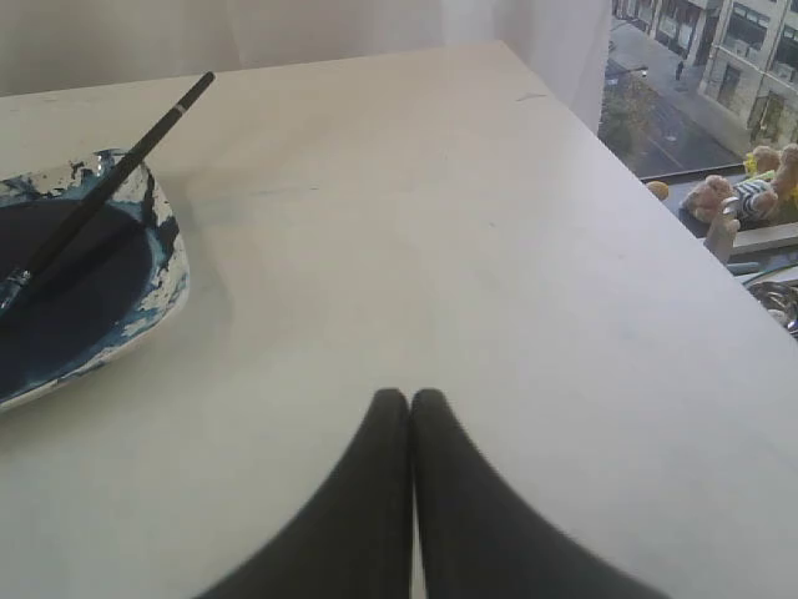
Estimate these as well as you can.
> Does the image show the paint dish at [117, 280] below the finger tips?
no
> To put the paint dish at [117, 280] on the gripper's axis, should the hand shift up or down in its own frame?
down
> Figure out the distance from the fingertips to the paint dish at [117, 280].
30.8 cm
